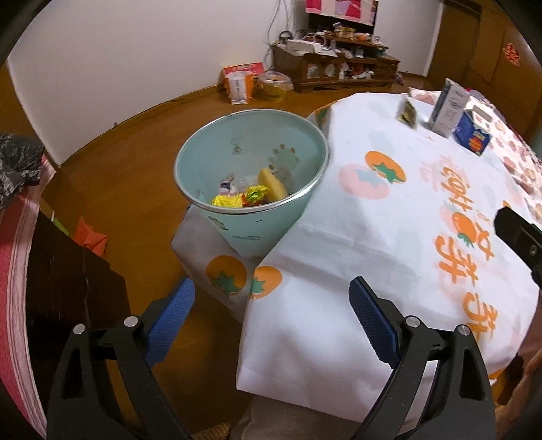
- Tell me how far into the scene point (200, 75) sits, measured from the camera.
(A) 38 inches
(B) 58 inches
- B
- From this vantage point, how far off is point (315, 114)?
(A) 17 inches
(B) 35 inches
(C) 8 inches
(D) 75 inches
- A
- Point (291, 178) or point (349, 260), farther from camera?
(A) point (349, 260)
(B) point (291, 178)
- B
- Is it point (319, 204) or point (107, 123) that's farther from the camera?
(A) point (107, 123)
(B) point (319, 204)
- A
